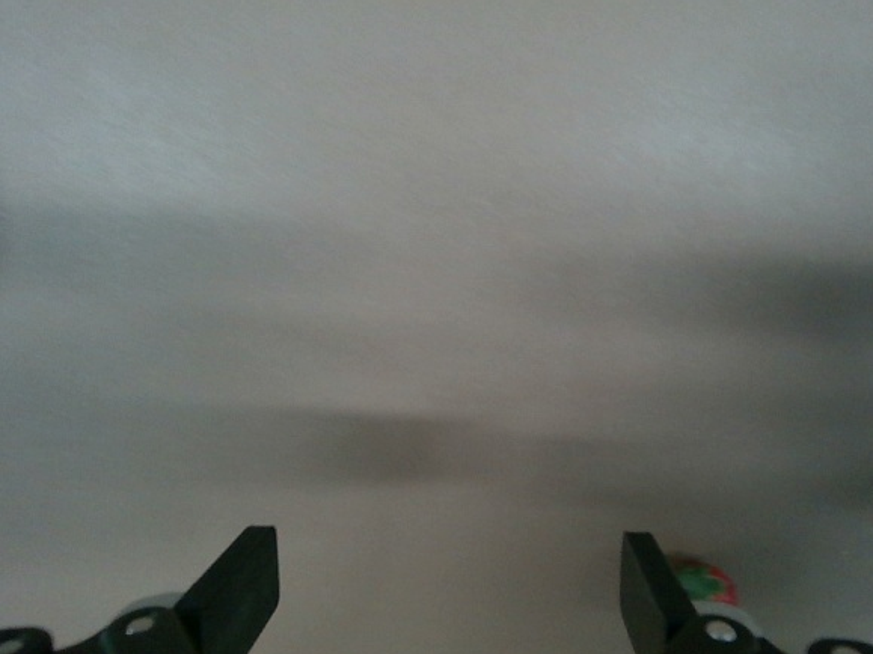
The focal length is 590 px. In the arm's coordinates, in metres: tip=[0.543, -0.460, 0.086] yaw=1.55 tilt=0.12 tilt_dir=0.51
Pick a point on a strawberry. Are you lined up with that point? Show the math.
Strawberry: at (701, 579)
Where the gripper would land: (451, 446)
Offset right in the image ≈ 0.106 m
Offset up in the image ≈ -0.058 m
Image right, in the arm's axes = (cos(yaw), sin(yaw)) = (cos(1.55), sin(1.55)) = (0.021, 1.000)
Image up, in the arm's axes = (-sin(yaw), cos(yaw)) = (-1.000, 0.021)
Move = offset right × image right + offset up × image up = 0.106 × (0.021, 1.000) + (-0.058) × (-1.000, 0.021) = (0.060, 0.105) m
Target = tip + move = (0.543, -0.460) + (0.060, 0.105) = (0.603, -0.355) m
Length of the move = √(0.060² + 0.105²) = 0.121 m
Lined up (within 0.02 m)? 0.121 ≥ 0.02, so no
